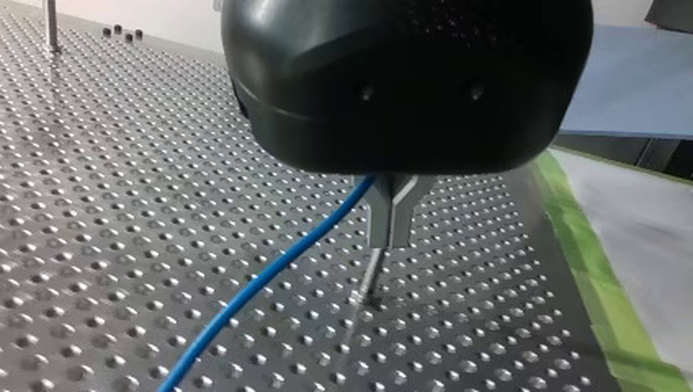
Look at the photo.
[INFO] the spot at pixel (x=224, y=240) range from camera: 320 mm.
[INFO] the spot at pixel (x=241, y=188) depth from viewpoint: 383 mm.
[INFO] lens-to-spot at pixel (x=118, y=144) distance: 399 mm.
